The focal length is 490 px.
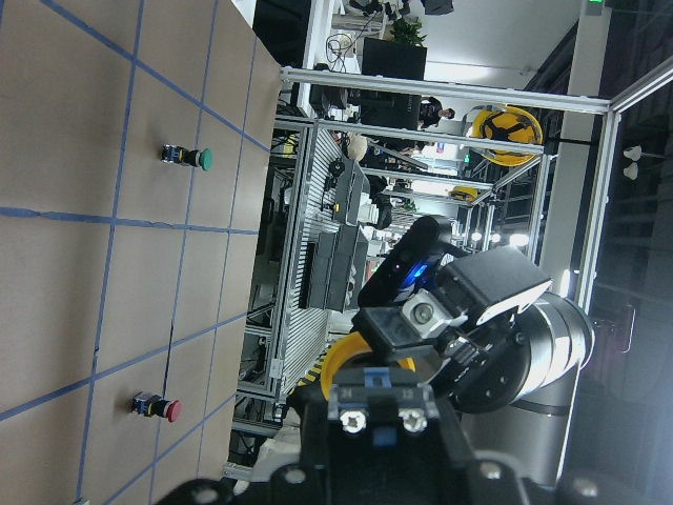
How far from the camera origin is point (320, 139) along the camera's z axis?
2.121m

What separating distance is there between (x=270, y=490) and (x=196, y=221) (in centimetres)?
95.3

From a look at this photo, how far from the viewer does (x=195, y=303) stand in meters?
1.073

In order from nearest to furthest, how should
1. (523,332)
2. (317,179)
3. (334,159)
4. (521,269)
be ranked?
(521,269) → (523,332) → (317,179) → (334,159)

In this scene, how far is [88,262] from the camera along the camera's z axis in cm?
68.9

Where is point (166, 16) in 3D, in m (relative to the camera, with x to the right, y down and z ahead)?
(-0.280, -0.386, 0.788)

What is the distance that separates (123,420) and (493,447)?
2.253 feet

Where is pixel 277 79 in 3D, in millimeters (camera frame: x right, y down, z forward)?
(-179, -503, 1400)

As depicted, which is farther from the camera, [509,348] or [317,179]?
[317,179]

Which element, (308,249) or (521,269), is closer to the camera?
(521,269)

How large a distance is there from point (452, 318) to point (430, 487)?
8.5cm

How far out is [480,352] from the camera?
26.3 centimetres

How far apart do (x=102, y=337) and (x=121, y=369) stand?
3.74 inches

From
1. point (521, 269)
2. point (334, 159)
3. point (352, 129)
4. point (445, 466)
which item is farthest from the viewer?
point (334, 159)

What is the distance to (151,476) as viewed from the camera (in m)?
0.990

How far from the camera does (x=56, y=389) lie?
2.170 feet

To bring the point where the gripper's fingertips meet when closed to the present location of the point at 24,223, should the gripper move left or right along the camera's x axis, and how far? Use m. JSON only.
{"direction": "left", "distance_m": 0.377}

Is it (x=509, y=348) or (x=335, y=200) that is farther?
(x=335, y=200)

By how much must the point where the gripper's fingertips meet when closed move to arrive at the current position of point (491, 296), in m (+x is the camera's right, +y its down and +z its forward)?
(0.052, -0.040, 0.048)

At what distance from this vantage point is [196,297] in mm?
1068

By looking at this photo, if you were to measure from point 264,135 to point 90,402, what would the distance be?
2.815 feet

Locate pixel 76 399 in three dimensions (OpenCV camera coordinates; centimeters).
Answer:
(-38.2, 21.0, 70.6)

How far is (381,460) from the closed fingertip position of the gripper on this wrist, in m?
0.028

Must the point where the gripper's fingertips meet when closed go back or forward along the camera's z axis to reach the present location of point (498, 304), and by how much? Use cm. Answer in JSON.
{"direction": "forward", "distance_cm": 5.4}

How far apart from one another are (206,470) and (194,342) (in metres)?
0.434

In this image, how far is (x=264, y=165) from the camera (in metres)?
1.406

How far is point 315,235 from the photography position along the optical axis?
233.4 centimetres
